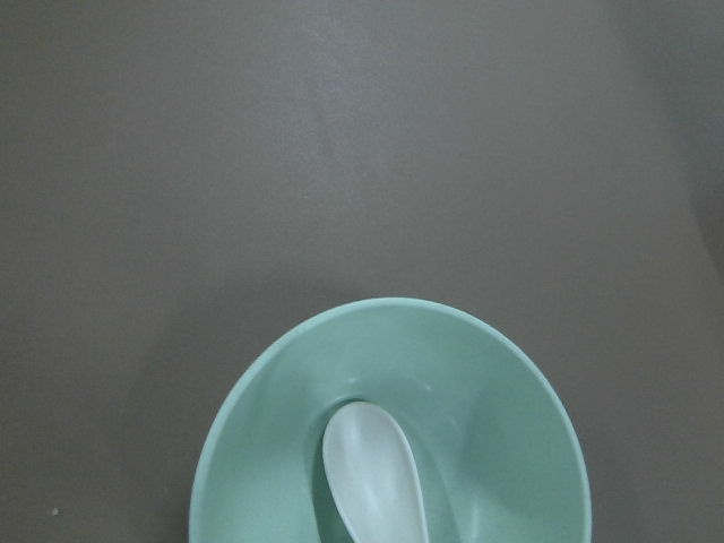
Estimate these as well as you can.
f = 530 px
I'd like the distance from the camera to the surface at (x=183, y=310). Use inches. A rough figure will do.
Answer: Close to 9 inches.
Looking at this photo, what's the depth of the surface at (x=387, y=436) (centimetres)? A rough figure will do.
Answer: 21 centimetres or so.
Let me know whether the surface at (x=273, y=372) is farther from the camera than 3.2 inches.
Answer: Yes.
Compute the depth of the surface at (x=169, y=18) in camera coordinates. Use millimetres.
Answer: Its depth is about 255 millimetres.
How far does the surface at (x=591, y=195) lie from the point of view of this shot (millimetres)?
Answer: Its depth is about 295 millimetres.
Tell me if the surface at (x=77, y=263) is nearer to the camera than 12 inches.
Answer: Yes.
